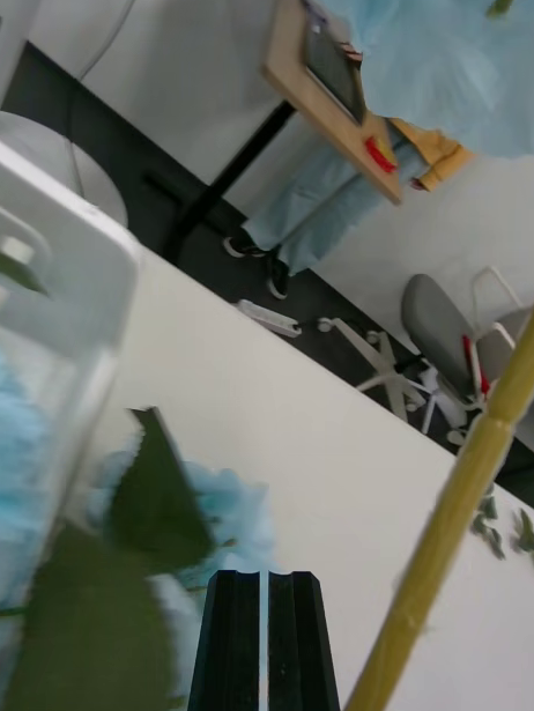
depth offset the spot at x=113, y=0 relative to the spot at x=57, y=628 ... 1.30 metres
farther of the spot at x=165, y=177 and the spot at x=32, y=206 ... the spot at x=165, y=177
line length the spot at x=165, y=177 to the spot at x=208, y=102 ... 0.33 metres
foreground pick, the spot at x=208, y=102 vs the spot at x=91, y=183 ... the spot at x=91, y=183
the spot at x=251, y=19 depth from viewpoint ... 1.50 metres
